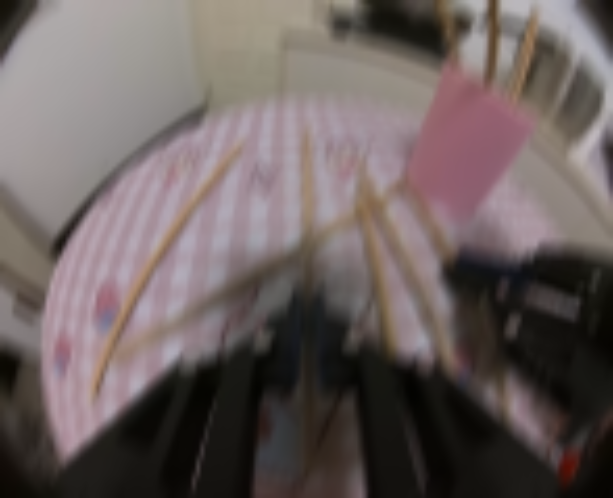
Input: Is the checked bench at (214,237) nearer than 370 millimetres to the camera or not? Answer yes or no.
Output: yes
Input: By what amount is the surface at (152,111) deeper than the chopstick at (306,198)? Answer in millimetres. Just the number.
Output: 886
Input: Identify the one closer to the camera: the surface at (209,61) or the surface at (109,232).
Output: surface at (109,232)
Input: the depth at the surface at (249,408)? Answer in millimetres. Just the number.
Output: 47
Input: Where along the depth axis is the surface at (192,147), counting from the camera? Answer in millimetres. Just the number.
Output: 202
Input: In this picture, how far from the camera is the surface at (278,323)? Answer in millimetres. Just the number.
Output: 91
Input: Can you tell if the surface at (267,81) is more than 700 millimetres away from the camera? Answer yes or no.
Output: yes
